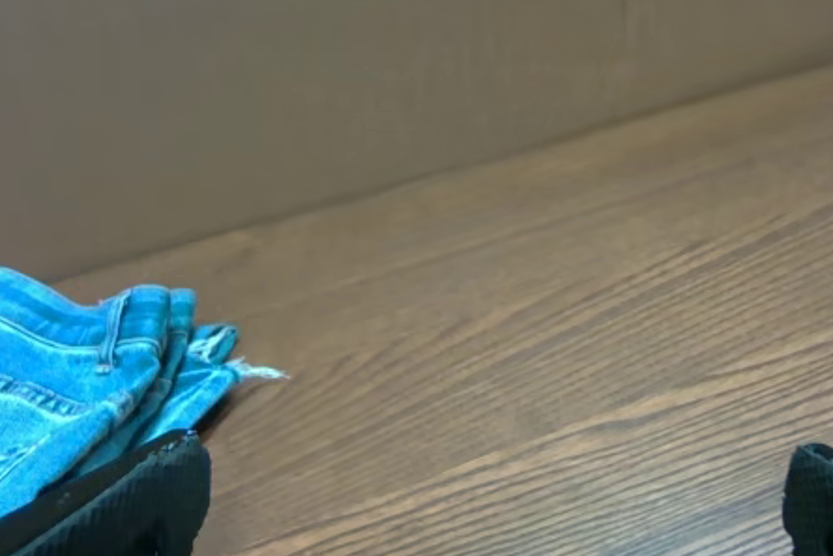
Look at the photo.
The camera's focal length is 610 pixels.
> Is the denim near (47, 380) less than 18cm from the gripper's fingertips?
No.
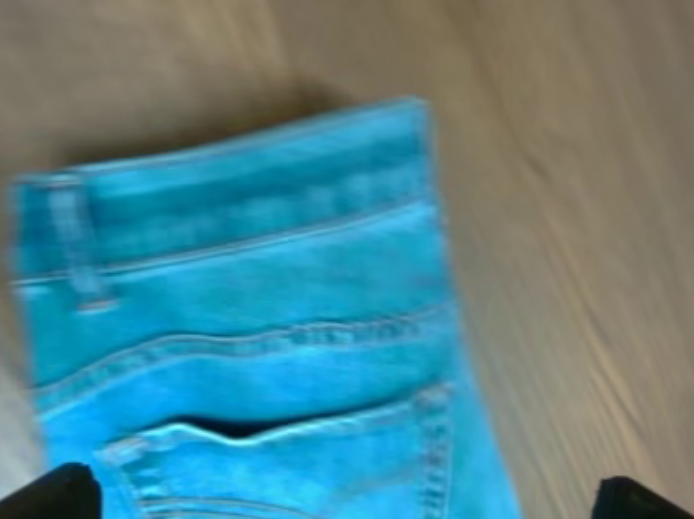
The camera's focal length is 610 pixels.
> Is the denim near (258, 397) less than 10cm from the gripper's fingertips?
No.
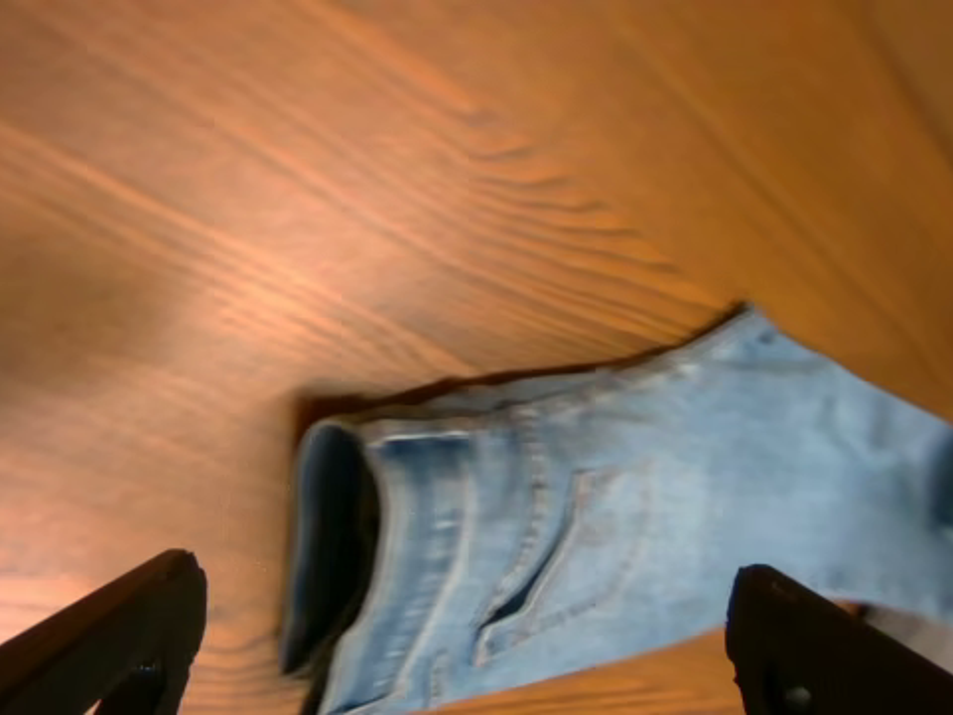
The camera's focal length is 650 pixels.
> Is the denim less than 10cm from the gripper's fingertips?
No.
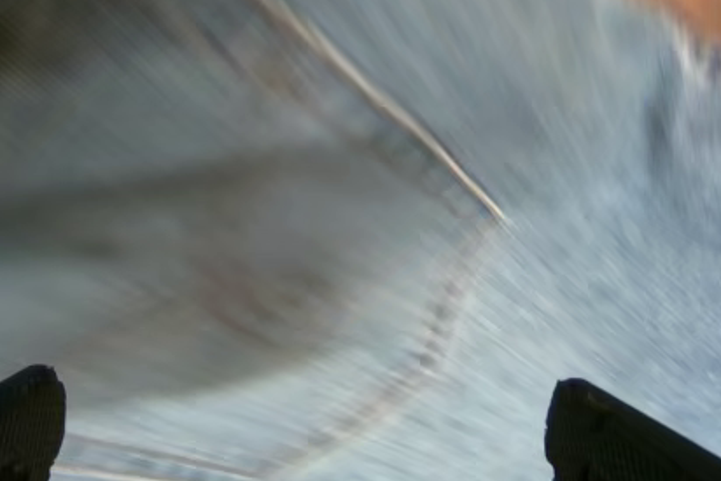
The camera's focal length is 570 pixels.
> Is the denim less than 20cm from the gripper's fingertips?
Yes.
